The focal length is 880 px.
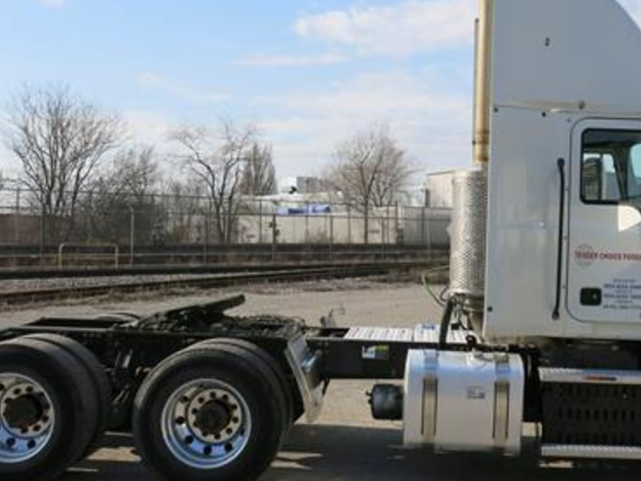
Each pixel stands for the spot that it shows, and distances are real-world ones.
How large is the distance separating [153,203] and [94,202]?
2.50 m

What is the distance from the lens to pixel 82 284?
23.9 m

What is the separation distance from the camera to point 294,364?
6.45 m

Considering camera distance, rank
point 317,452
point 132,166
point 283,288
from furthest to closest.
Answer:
point 132,166 > point 283,288 > point 317,452

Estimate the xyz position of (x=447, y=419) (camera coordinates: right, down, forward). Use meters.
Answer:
(0.89, 1.26, 6.12)

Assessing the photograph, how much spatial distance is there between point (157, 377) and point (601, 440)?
3188 mm

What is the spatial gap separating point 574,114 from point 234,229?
38678 mm

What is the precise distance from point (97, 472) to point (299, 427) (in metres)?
2.08

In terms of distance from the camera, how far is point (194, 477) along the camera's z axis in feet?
20.3

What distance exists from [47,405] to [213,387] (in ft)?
4.07

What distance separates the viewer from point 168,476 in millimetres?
6220

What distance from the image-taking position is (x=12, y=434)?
6553mm

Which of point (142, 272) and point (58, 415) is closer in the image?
point (58, 415)

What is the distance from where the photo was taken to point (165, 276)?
27.5m

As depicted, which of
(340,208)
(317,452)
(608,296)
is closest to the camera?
(608,296)

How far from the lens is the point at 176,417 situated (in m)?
6.33

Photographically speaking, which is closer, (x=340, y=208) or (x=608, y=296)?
(x=608, y=296)

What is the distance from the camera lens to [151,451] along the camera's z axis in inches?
247

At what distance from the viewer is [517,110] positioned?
6278 millimetres

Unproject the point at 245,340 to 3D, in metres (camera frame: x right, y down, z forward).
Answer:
(-0.54, 0.74, 6.56)

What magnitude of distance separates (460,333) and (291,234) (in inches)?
1965

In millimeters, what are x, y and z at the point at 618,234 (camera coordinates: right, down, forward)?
(2138, -45, 6118)

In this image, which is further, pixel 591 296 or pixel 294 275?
pixel 294 275
